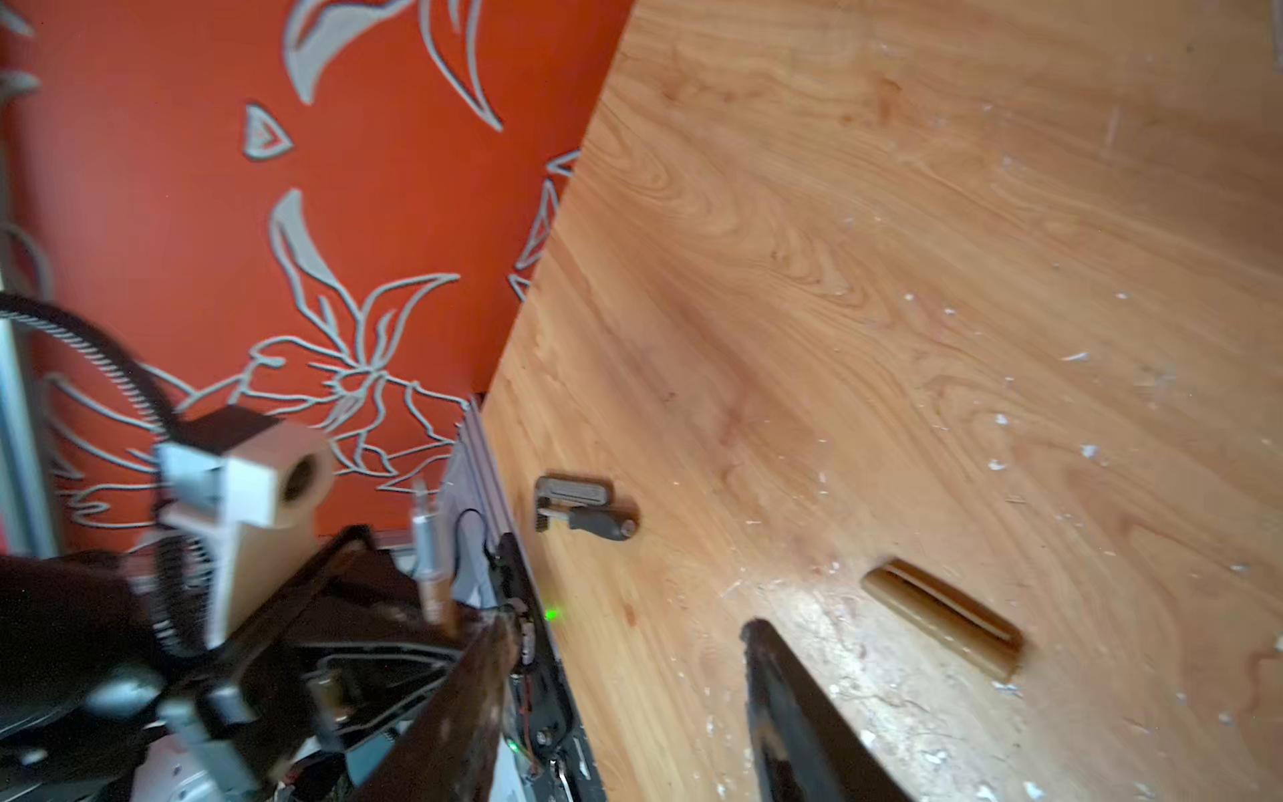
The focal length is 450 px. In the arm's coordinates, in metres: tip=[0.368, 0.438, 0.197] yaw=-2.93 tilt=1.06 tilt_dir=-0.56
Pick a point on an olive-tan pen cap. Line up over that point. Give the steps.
Olive-tan pen cap: at (939, 617)
Where the gripper would land: (927, 553)
Offset right in the image ≈ 0.004 m
Offset up in the image ≈ -0.023 m
Image right, in the arm's axes = (cos(yaw), sin(yaw)) = (cos(-2.93), sin(-2.93)) = (-0.978, -0.210)
Image up, in the arm's axes = (-sin(yaw), cos(yaw)) = (0.210, -0.978)
Move = offset right × image right + offset up × image up = 0.004 × (-0.978, -0.210) + (-0.023) × (0.210, -0.978) = (-0.009, 0.022) m
Goal = tip + move = (0.368, 0.438) + (-0.009, 0.022) = (0.359, 0.460) m
Length of the move = √((-0.009)² + 0.022²) = 0.024 m
Lined up already (within 0.02 m)? 0.024 ≥ 0.02, so no
